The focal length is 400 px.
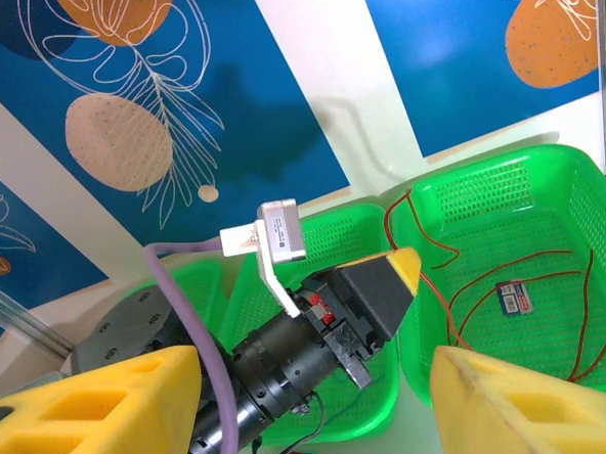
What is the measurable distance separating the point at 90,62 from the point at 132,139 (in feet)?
0.397

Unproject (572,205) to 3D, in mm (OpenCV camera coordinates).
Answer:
(374, -31, 546)

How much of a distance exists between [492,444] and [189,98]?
600 mm

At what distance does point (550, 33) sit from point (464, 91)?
0.396 feet

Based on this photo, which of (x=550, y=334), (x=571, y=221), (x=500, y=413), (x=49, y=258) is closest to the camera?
(x=500, y=413)

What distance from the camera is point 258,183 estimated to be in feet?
2.213

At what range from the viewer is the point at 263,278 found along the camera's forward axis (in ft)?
0.886

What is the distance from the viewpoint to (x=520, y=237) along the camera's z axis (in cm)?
58.1

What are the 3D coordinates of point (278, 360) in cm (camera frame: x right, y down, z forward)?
(-1.5, 8.5, 25.9)

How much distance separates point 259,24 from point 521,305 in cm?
49.5

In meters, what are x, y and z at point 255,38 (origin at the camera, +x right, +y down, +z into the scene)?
(-0.063, -0.250, 0.528)

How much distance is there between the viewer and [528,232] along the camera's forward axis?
0.580m

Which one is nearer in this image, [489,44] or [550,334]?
[550,334]

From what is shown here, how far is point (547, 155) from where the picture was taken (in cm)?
55.3

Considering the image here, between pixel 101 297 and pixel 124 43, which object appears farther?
pixel 101 297

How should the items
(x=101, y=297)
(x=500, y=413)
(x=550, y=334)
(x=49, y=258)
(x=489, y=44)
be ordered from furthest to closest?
(x=101, y=297), (x=49, y=258), (x=489, y=44), (x=550, y=334), (x=500, y=413)

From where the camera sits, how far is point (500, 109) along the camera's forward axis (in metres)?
0.573

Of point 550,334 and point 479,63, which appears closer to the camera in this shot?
point 550,334

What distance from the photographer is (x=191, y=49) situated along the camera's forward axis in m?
0.542

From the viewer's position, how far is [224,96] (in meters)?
0.582

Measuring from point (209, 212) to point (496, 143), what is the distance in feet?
1.598

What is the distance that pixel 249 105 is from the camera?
1.932ft

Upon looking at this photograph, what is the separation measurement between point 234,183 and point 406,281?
451mm
